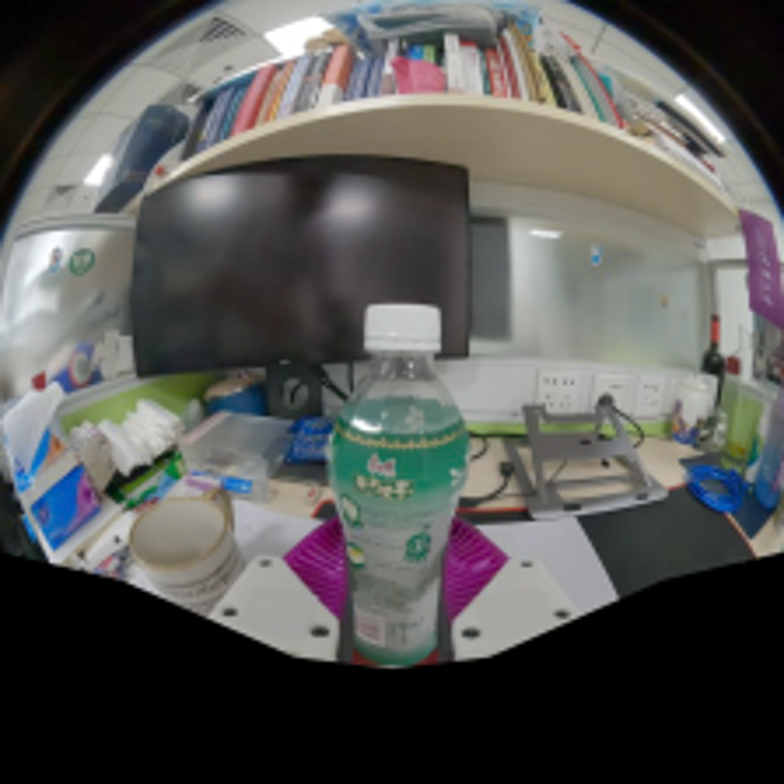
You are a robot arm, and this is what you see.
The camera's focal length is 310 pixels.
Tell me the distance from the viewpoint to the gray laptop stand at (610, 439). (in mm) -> 467
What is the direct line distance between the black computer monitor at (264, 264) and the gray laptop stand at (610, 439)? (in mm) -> 661
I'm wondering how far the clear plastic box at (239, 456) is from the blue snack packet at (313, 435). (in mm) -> 125
